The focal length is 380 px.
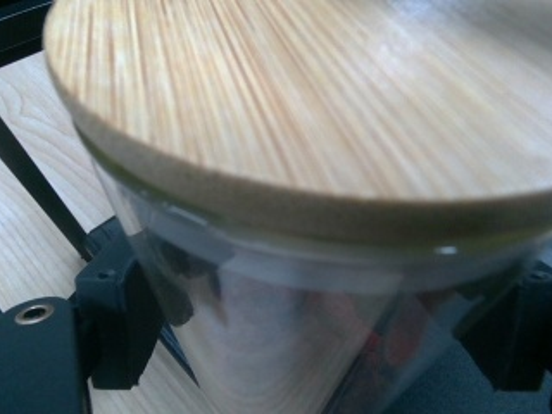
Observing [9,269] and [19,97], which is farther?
[19,97]

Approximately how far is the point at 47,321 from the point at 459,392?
175 millimetres

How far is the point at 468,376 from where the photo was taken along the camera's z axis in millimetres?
174

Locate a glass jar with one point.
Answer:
(283,330)

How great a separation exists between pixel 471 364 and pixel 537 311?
0.426ft

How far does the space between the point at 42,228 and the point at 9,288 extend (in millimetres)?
44

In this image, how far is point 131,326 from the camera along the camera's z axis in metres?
0.07

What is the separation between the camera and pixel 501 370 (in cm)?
7.4

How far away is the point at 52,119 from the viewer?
32.1cm

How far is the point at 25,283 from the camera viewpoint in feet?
0.73

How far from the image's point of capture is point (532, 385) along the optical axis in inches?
2.88

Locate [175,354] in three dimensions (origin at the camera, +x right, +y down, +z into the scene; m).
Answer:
(-0.048, 0.070, 0.177)

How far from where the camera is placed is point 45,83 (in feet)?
1.17

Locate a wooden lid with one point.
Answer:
[335,95]

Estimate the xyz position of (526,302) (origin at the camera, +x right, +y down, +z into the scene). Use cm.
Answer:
(4.5, 1.7, 6.8)

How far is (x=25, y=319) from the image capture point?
0.06 metres

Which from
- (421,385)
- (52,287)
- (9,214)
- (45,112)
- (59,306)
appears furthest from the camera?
(45,112)

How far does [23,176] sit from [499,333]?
19.1 cm

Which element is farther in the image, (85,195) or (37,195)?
(85,195)
